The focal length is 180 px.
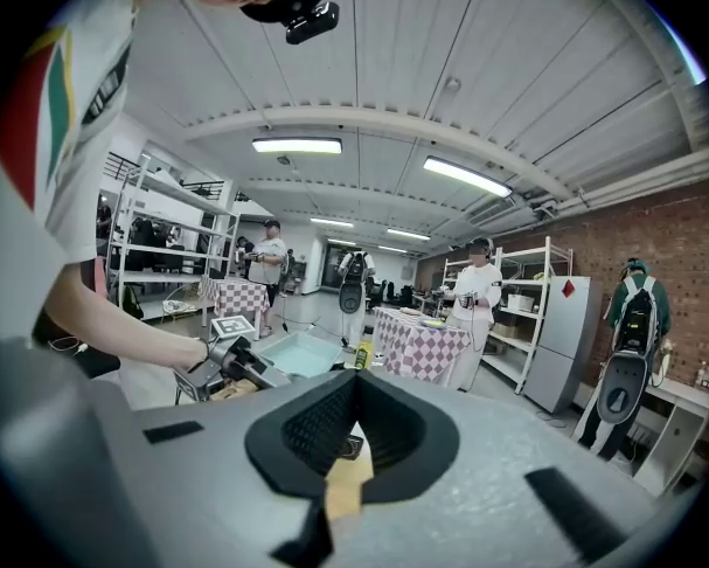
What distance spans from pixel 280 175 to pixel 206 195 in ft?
10.30

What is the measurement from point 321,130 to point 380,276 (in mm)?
4292

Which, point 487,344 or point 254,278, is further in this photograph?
point 487,344

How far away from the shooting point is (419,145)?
1864mm

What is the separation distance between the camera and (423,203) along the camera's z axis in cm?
346.9

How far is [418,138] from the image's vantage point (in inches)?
68.62

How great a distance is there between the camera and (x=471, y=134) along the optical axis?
1389 millimetres

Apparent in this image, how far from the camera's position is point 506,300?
8.013ft

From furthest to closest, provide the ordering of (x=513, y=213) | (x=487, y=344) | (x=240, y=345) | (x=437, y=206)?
(x=437, y=206), (x=487, y=344), (x=513, y=213), (x=240, y=345)

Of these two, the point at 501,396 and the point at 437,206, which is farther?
the point at 437,206

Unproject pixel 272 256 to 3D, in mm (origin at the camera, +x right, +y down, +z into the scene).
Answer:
(-1107, -371, 2247)

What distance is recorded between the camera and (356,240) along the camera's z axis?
5212 millimetres

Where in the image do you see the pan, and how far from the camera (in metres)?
[297,354], 0.461 metres

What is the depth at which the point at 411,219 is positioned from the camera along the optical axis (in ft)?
14.95

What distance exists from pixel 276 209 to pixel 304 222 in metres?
1.01

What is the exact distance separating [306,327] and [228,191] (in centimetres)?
358.6

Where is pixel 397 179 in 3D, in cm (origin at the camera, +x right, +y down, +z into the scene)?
(77.3, -188.4, 284.4)

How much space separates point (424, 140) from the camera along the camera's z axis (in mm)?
1758
